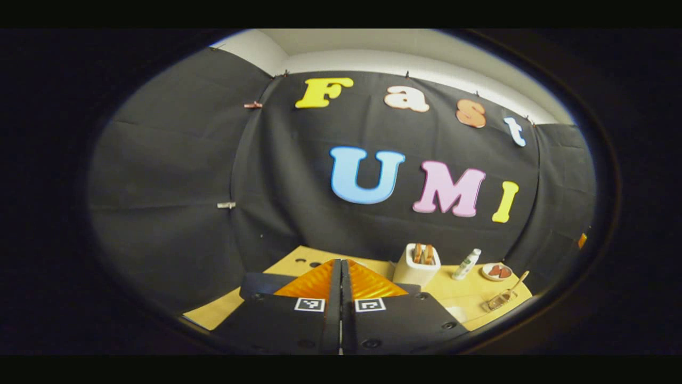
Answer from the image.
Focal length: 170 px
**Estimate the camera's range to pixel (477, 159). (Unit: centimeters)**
66.1 cm

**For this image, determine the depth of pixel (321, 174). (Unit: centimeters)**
79.4 cm

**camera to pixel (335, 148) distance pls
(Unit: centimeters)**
76.6 cm

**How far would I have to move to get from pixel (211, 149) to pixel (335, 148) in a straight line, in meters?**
0.658 m

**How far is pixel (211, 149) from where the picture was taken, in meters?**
0.669 m

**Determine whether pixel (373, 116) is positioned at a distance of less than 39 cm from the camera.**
no

